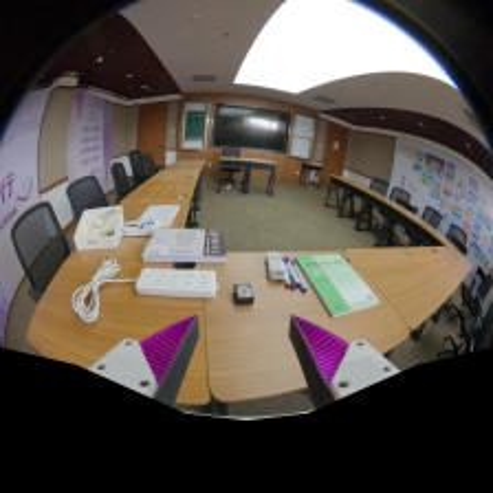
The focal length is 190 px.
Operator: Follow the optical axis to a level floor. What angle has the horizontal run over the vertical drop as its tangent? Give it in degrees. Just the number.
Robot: 59
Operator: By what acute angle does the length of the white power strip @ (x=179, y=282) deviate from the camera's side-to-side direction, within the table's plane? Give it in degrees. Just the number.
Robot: 7
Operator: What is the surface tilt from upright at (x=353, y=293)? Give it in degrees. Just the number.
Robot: 88
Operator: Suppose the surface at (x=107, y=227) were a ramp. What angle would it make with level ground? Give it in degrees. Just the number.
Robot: 23
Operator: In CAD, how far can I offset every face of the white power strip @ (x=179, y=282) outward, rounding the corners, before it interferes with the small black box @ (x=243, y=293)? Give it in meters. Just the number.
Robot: 0.047
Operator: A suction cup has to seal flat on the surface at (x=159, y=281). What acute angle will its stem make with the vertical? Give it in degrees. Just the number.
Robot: 0
